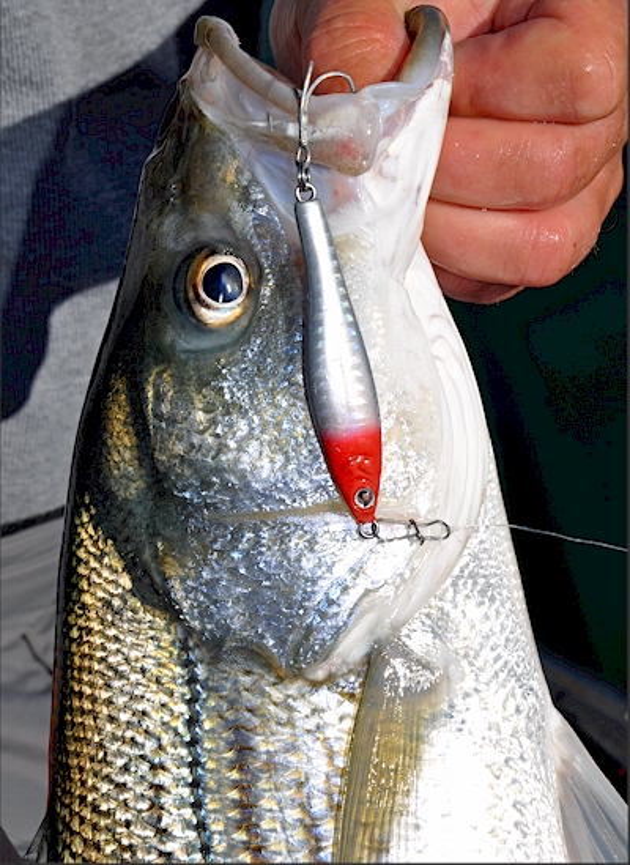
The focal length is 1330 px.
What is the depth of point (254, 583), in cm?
30.9
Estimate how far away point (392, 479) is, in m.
0.306
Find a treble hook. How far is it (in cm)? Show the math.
Pixel: (304, 129)
Endpoints: (298, 200), (314, 63)
Apparent span = √((314 - 298)² + (200 - 63)²) = 138 px
Actual span ≈ 3.1 cm
Depth = focal length · actual span / apparent span = 1330 · 3.1 / 138 = 29.9 cm
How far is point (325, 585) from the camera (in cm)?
30.7
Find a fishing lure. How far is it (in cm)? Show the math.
Pixel: (336, 345)
Endpoints: (311, 62), (361, 525)
Apparent span = √((361 - 311)² + (525 - 62)²) = 466 px
Actual span ≈ 10.4 cm
Depth = focal length · actual span / apparent span = 1330 · 10.4 / 466 = 29.7 cm
